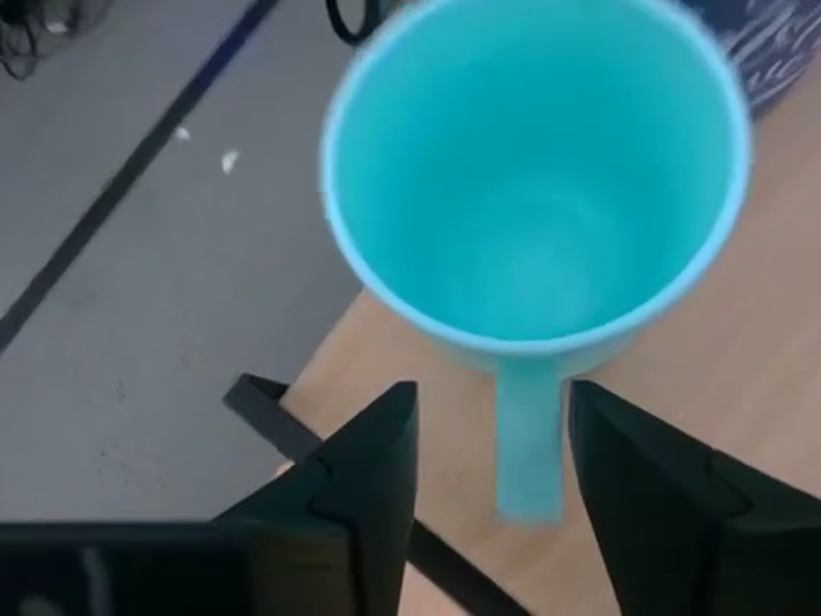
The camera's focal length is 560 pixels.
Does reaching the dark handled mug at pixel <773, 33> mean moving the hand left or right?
right
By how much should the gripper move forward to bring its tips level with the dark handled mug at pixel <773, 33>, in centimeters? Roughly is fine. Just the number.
7
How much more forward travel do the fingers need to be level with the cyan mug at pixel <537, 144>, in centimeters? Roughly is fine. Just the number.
5
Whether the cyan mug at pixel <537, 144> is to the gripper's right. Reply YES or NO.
YES
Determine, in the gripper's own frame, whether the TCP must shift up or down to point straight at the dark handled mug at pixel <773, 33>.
up
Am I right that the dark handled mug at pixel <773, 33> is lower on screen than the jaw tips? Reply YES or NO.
NO
